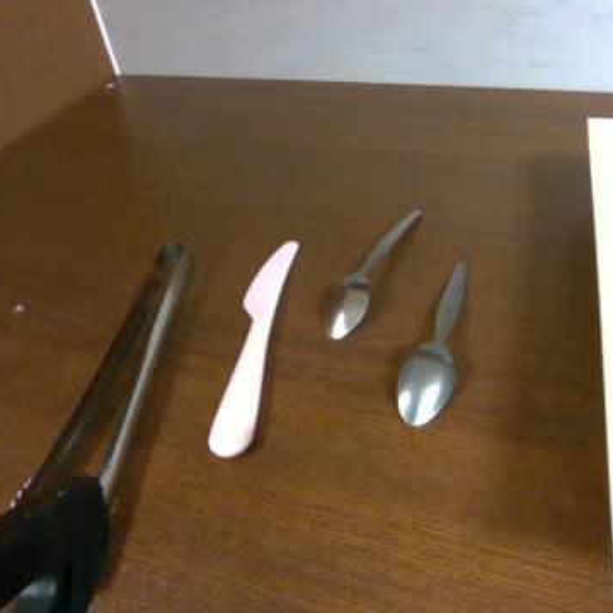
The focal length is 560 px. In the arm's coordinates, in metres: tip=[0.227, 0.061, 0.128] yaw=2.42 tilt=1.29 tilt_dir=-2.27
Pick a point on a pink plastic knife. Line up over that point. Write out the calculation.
Pink plastic knife: pixel (252, 348)
Where the gripper would land: below the image
Error right in the image ≈ -0.078 m
Error up in the image ≈ 0.167 m
Image right, in the arm's axes = (cos(yaw), sin(yaw)) = (cos(2.42), sin(2.42)) = (-0.751, 0.661)
Image up, in the arm's axes = (-sin(yaw), cos(yaw)) = (-0.661, -0.751)
Move = error right · image right + error up · image up = -0.078 · (-0.751, 0.661) + 0.167 · (-0.661, -0.751) = (-0.052, -0.177) m
Target = tip + move = (0.227, 0.061) + (-0.052, -0.177) = (0.175, -0.116) m
Length of the move = √((-0.052)² + (-0.177)²) = 0.184 m
Lined up already (within 0.02 m)? 0.184 ≥ 0.02, so no
